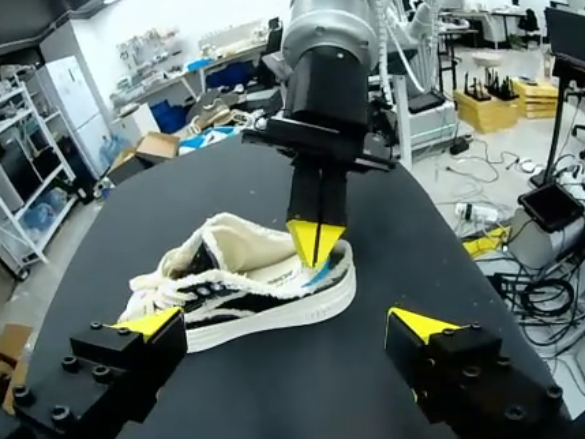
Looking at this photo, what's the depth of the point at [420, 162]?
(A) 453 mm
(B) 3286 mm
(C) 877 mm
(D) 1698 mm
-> (D)
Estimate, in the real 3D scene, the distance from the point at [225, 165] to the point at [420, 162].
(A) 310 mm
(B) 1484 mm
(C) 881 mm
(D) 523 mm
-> (B)
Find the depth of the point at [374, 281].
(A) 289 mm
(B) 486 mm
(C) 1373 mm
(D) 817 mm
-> (A)
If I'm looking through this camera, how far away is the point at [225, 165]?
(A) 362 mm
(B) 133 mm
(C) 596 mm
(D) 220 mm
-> (C)
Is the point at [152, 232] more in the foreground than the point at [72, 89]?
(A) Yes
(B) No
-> (A)
